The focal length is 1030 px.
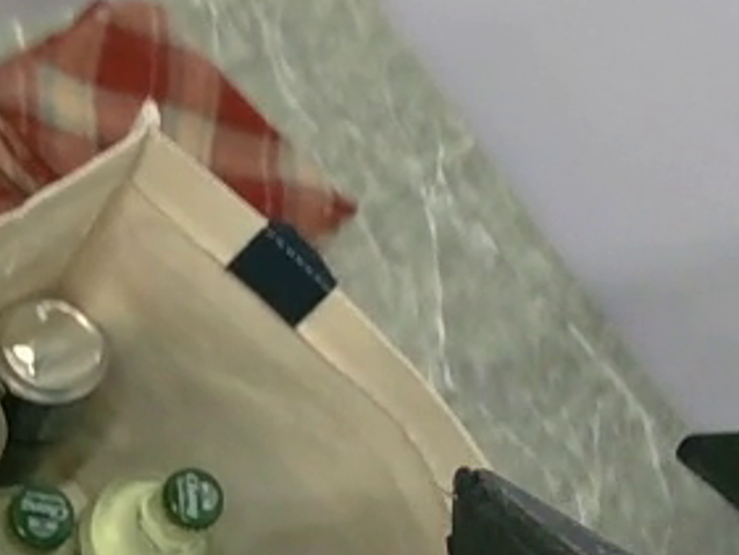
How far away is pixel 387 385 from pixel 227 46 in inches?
18.89

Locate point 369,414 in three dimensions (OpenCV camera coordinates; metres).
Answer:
(-0.001, 0.057, 0.433)

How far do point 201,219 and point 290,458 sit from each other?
0.13 metres

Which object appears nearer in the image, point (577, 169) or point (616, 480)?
point (616, 480)

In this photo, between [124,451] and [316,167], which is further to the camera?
[316,167]

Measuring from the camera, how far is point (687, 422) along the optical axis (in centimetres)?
88.0

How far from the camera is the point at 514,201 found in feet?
2.95

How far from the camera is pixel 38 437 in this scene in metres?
0.47

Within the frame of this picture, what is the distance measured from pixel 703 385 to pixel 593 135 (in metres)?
0.22

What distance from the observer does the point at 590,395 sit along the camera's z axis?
0.83 metres

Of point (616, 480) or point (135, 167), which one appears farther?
point (616, 480)

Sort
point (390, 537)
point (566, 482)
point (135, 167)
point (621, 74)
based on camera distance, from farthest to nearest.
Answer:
1. point (621, 74)
2. point (566, 482)
3. point (390, 537)
4. point (135, 167)

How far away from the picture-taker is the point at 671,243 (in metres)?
0.86

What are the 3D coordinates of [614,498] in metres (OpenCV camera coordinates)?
(0.179, 0.165, 0.790)

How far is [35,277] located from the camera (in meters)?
0.43

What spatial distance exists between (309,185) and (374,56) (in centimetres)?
20.7

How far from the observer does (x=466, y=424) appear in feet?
2.47

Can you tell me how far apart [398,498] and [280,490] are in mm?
74

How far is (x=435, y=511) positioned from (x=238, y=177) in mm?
361

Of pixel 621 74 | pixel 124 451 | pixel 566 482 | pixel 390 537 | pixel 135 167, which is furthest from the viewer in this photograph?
pixel 621 74

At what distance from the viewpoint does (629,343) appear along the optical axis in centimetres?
88.9

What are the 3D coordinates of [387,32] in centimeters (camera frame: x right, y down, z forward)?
(1.3, -21.1, 92.9)

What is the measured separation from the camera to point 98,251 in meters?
0.45
